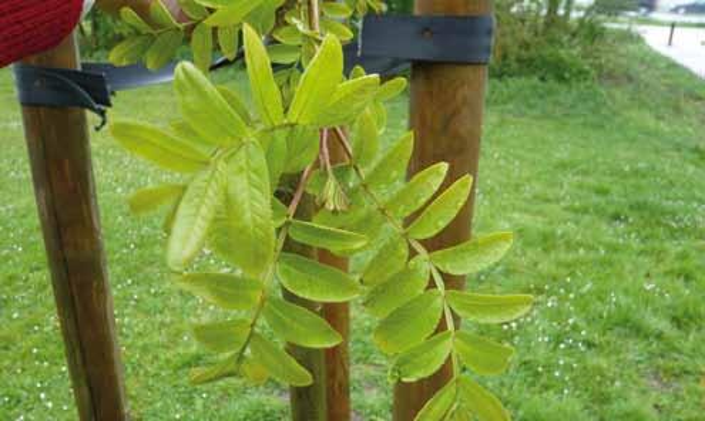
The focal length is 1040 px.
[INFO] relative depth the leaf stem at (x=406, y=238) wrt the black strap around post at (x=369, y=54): -24.7 centimeters
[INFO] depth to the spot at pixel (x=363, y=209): 58.4 centimeters
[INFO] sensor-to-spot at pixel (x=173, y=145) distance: 48.5 centimeters
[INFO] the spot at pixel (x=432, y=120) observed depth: 86.8 centimeters
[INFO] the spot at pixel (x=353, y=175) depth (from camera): 59.5 centimeters
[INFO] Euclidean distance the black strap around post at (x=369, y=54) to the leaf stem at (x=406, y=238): 28.5 centimeters
